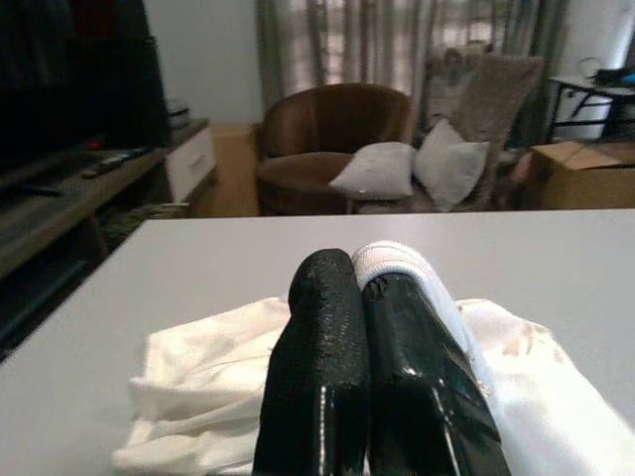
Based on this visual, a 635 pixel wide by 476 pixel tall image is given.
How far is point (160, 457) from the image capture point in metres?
0.285

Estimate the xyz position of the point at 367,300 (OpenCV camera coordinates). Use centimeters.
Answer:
(0.8, 1.1, 7.4)

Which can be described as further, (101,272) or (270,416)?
(101,272)

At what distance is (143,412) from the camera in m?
0.330

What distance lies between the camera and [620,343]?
375mm

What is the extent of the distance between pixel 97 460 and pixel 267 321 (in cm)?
18.7

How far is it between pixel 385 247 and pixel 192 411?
11.25 inches

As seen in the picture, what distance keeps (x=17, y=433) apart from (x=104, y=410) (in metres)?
0.065

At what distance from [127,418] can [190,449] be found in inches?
2.85

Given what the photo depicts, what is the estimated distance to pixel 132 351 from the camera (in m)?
0.402

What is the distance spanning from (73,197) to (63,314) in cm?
67.1

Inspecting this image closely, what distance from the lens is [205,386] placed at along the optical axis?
332mm

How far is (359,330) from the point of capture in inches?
2.57

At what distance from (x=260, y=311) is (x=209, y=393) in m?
0.129

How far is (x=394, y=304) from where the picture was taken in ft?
0.231

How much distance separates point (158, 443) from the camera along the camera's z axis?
0.968 ft

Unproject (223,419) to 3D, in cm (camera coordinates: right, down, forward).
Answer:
(-7.4, 13.5, 30.6)

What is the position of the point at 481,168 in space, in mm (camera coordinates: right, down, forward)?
(499, -224, 1265)

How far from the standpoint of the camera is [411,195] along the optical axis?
1.286 meters
